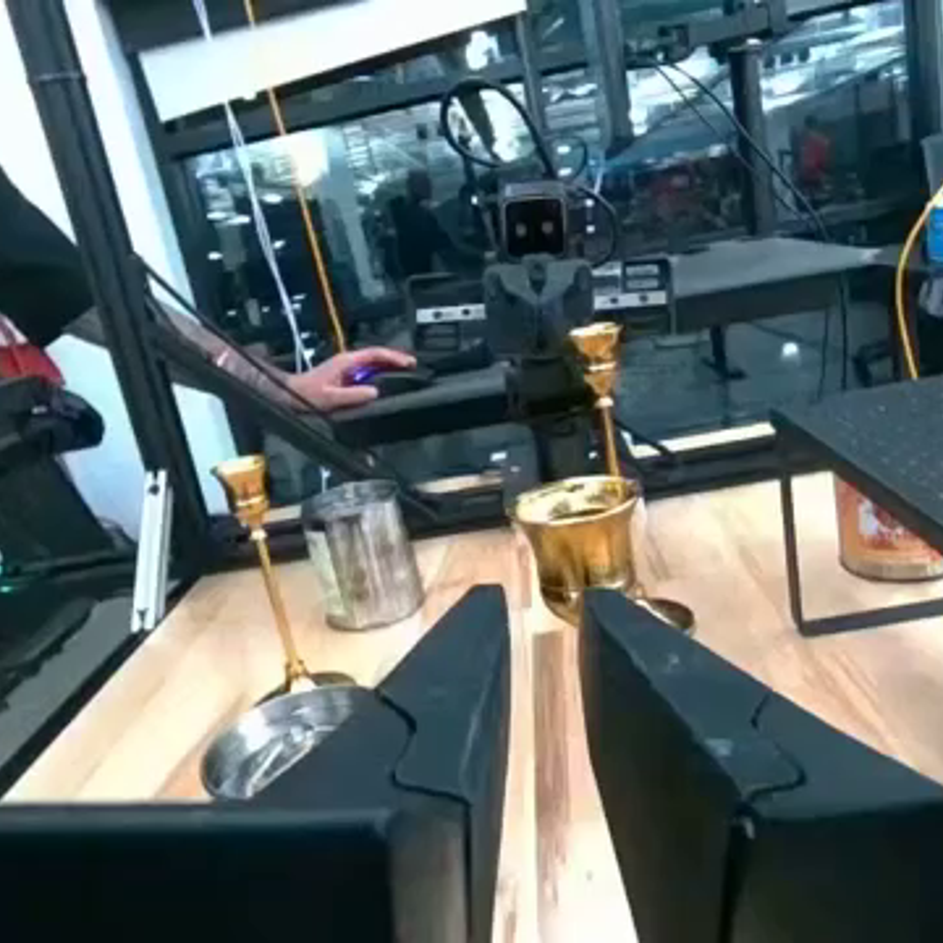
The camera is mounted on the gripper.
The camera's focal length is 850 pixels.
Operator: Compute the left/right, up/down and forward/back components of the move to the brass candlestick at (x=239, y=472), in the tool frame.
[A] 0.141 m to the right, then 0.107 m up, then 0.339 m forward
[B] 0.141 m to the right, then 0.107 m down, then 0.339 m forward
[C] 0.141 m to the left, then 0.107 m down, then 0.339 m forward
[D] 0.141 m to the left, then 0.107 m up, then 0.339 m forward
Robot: [C]
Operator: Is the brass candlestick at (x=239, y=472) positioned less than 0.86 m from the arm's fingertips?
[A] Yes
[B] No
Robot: [A]
